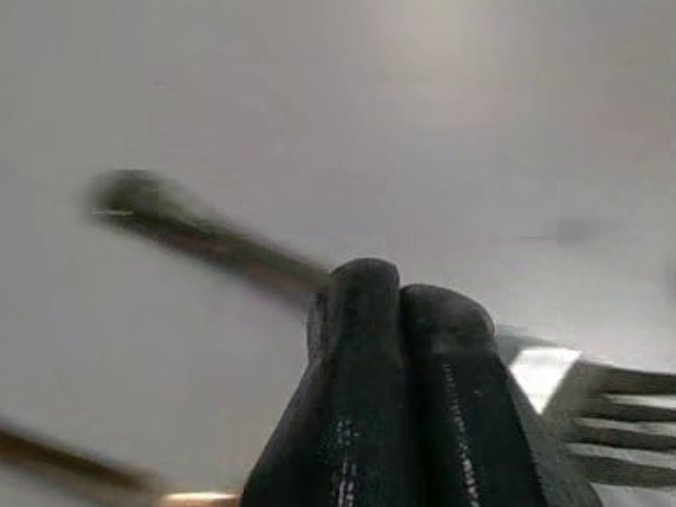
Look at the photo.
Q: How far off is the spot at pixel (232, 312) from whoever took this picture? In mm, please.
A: 191
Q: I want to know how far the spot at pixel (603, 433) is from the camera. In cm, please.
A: 14.3
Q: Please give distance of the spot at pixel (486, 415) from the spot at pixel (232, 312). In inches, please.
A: 5.1
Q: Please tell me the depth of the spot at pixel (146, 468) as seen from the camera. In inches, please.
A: 6.5
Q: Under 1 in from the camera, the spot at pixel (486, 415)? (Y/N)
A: N
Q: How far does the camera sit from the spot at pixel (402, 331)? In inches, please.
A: 3.4
